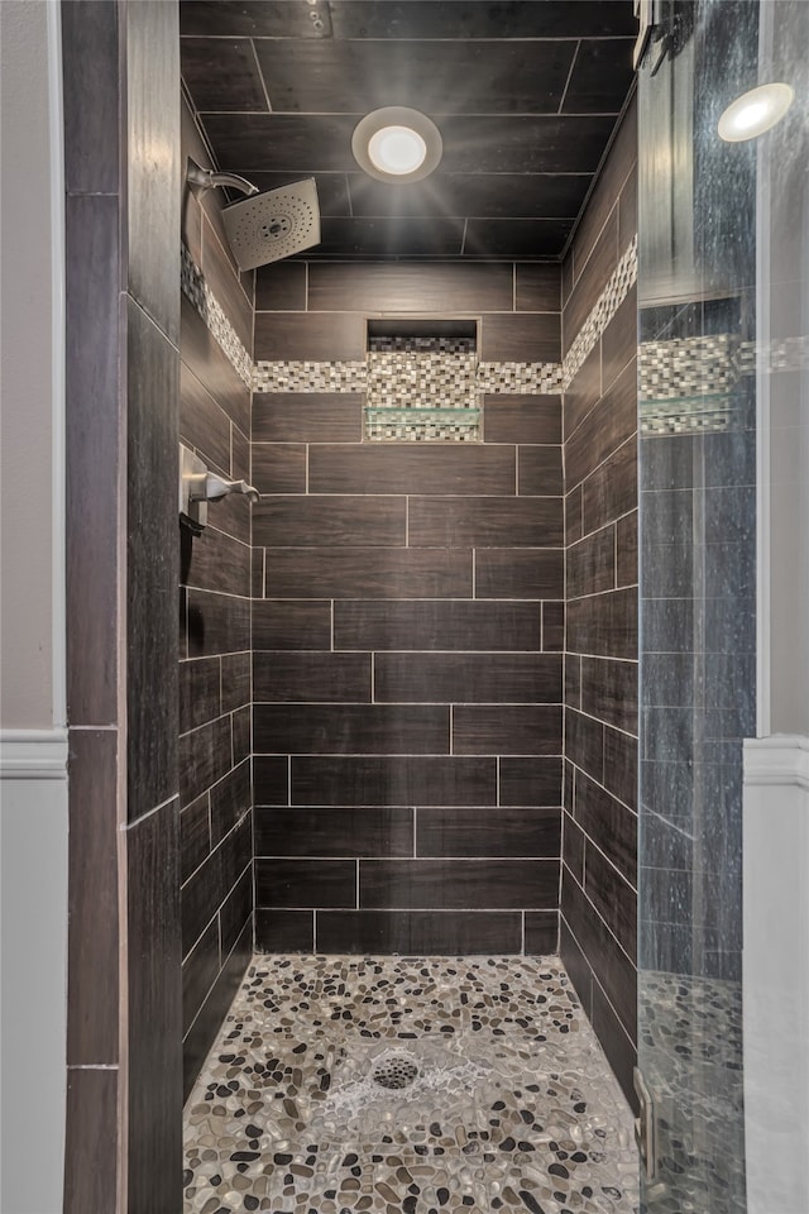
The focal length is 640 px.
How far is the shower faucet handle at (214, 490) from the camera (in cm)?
155.1
